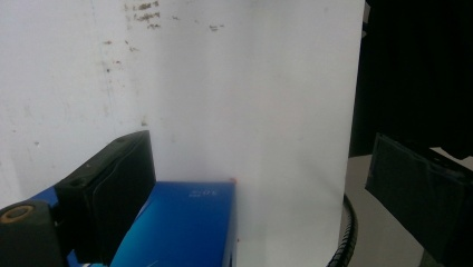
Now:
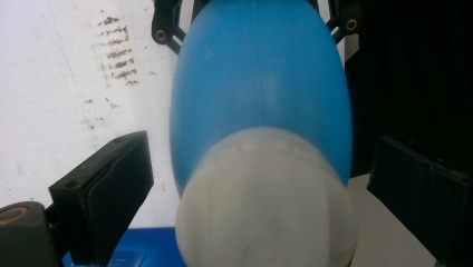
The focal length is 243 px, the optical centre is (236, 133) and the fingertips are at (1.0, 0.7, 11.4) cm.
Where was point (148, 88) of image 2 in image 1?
[170, 33]
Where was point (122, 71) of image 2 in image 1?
[145, 14]
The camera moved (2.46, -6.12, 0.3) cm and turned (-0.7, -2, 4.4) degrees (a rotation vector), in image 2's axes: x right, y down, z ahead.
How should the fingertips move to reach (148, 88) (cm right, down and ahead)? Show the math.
Same point in image 1: (170, 33)
Lens distortion: small
Corrected for the turn = (170, 33) rotated by (0.7, 2, -4.4) degrees = (171, 35)
Shift in y = 35 − 88 = -53 px
Pixels from centre = 35 − 133 = -98 px
Depth = (focal length × move down − pixels from centre × move ahead) / shift = (243 × (-6.12) − (-98) × 0.3) / (-53) = (-1487.16 − (-29.4)) / (-53) = -1457.76 / (-53) = 27.5 cm
Right of the camera = (x − centre x) × depth / focal length = (148 − 236) × 27.5 / 243 = -10.0 cm
Down from the camera = (y − centre y) × depth / focal length = (88 − 133) × 27.5 / 243 = -5.1 cm
Offset = (right, down, depth) − fingertips = (-10.0, -5.1, 27.5) − (1.0, 0.7, 11.4) = (-11.0, -5.8, 16.1) cm
Between the fingers? no
